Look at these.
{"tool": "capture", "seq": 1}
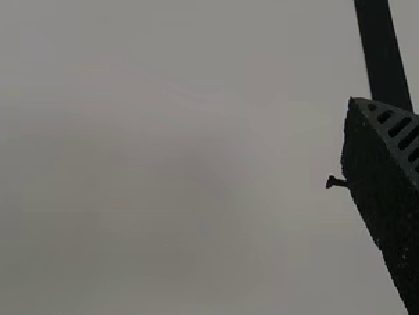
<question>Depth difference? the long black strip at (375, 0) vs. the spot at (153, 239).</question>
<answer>10.7 centimeters</answer>
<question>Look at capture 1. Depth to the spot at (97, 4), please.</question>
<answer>38.9 centimeters</answer>
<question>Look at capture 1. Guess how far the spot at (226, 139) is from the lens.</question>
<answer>32.6 centimeters</answer>
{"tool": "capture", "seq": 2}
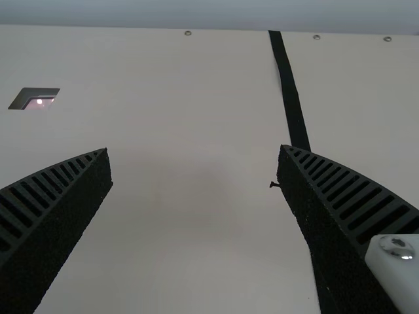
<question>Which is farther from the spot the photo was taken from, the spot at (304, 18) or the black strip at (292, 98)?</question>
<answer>the spot at (304, 18)</answer>
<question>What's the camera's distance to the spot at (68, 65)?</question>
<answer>45.2 centimeters</answer>
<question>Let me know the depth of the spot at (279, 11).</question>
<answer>52.8 centimeters</answer>
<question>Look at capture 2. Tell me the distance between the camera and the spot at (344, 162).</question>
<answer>33.0 centimeters</answer>
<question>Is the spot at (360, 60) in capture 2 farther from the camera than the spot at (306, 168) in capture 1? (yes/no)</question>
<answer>yes</answer>
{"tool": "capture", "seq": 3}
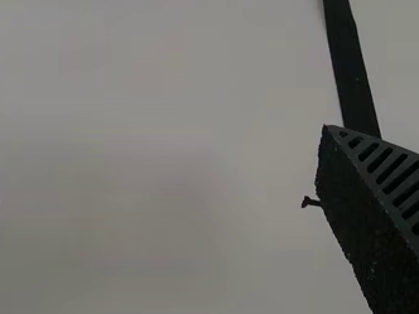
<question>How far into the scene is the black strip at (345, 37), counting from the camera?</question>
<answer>40.4 centimeters</answer>
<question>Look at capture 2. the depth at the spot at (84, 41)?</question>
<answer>50.1 centimeters</answer>
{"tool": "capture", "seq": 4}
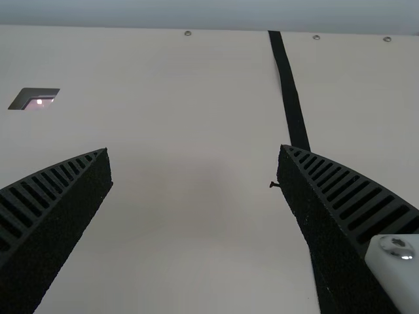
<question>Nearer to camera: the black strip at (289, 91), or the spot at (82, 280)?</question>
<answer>the spot at (82, 280)</answer>
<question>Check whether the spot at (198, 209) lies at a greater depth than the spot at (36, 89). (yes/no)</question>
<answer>no</answer>
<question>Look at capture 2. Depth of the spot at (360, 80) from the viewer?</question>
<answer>43.2 centimeters</answer>
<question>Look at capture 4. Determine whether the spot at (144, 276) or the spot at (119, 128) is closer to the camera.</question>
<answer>the spot at (144, 276)</answer>
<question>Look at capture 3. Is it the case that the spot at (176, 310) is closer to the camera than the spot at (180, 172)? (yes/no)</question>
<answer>yes</answer>
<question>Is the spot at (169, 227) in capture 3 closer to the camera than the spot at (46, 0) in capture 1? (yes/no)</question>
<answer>yes</answer>
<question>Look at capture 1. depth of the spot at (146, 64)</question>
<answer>35.8 centimeters</answer>
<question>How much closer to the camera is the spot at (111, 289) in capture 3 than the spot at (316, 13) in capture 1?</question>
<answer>11.7 centimeters</answer>
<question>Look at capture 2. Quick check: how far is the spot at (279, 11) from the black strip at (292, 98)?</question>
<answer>24.4 centimeters</answer>
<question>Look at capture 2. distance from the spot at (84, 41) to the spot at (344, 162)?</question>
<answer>51.1 centimeters</answer>
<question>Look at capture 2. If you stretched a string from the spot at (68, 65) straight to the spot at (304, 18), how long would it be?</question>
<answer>47.2 centimeters</answer>
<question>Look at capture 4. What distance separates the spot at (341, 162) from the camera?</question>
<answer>33.0 centimeters</answer>
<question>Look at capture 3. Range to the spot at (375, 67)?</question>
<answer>38.4 centimeters</answer>
